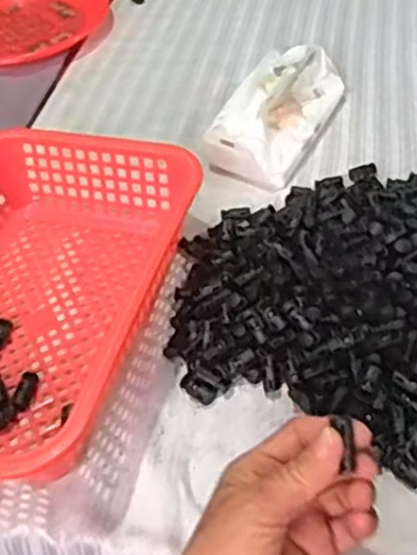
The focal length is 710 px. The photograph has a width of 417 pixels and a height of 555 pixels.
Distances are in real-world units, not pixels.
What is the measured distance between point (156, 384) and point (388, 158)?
0.318 m

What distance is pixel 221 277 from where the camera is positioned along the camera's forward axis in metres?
0.578

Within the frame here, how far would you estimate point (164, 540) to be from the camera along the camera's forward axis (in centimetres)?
47.4

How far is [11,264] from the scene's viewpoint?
0.635 metres

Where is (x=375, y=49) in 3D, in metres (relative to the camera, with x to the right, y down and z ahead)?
(0.195, -0.266, 0.799)

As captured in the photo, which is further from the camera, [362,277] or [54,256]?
[54,256]

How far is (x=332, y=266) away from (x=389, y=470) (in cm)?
15.0

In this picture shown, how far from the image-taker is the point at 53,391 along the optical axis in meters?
0.551

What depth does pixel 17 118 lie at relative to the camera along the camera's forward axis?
780mm

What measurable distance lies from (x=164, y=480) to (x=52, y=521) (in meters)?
0.075

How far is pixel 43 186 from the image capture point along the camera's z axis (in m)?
0.660

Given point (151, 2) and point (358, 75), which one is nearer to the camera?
point (358, 75)

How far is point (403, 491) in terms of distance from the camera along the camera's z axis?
47.7 centimetres

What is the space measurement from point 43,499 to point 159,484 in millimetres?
77

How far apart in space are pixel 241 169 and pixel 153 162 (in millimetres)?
95

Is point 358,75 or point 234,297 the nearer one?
point 234,297

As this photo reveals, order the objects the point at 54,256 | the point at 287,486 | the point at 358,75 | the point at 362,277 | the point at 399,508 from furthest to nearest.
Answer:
the point at 358,75, the point at 54,256, the point at 362,277, the point at 399,508, the point at 287,486

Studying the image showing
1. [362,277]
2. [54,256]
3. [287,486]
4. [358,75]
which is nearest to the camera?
[287,486]

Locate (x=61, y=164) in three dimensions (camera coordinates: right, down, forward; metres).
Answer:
(-0.132, -0.103, 0.639)

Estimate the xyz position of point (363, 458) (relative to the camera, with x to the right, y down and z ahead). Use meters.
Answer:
(0.078, 0.089, 0.371)

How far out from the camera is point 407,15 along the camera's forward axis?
2.732 feet

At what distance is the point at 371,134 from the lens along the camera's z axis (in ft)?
2.304

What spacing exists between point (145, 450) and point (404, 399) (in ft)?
0.592
